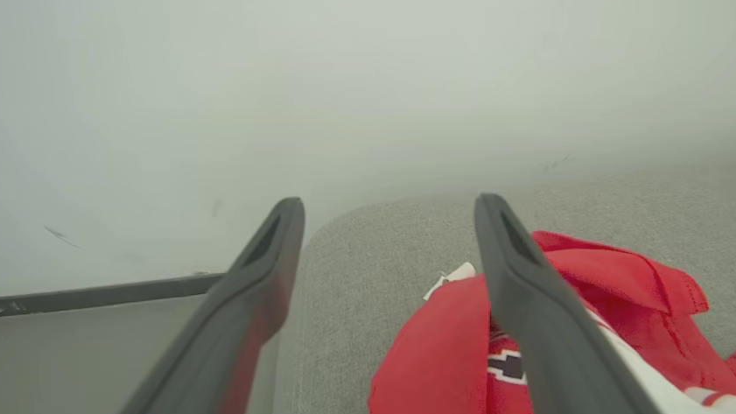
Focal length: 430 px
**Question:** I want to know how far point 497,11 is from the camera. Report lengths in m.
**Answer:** around 0.557m

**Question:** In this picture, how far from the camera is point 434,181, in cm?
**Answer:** around 71.9cm

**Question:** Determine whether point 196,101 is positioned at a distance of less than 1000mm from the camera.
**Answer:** yes

